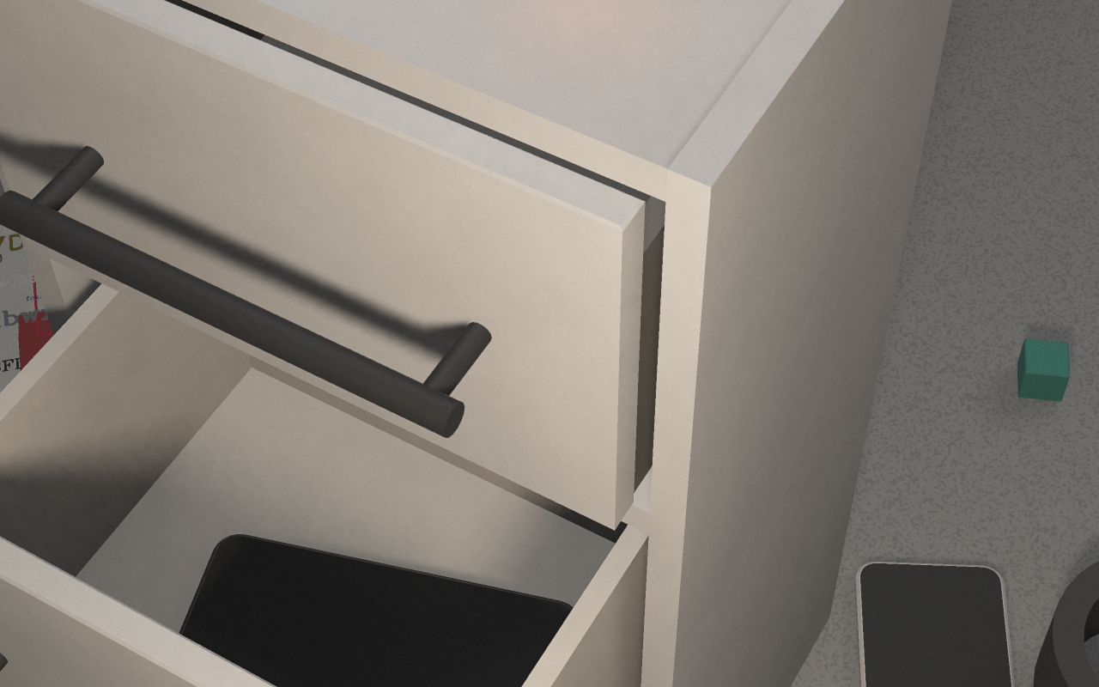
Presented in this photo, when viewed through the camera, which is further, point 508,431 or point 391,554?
point 391,554

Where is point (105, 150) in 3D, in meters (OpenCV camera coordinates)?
(-0.136, -0.059, 0.602)

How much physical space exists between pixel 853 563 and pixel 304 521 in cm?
31.2

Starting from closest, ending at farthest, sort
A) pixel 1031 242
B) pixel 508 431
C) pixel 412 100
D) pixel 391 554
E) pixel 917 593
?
pixel 508 431, pixel 412 100, pixel 391 554, pixel 917 593, pixel 1031 242

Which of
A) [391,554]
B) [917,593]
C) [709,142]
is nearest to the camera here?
[709,142]

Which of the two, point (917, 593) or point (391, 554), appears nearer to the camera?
point (391, 554)

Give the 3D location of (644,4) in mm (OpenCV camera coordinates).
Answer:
(25, -90, 524)

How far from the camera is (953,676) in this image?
929 millimetres

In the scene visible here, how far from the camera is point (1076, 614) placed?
35.56 inches

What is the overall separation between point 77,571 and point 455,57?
0.35 m

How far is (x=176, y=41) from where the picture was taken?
1.770 ft

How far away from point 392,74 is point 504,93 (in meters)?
0.03

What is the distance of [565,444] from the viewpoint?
58.4 cm

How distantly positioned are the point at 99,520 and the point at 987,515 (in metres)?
0.45

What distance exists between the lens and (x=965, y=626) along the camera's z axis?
945mm

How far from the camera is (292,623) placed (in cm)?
75.5

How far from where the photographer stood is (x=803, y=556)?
820 millimetres

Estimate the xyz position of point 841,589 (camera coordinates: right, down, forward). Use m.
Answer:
(0.144, 0.121, 0.968)

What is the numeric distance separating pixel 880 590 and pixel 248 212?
47.7 cm

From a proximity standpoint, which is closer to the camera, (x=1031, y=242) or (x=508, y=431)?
(x=508, y=431)

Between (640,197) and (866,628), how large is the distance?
34.1 cm

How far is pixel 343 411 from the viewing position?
0.83m

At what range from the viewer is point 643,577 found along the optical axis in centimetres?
67.2
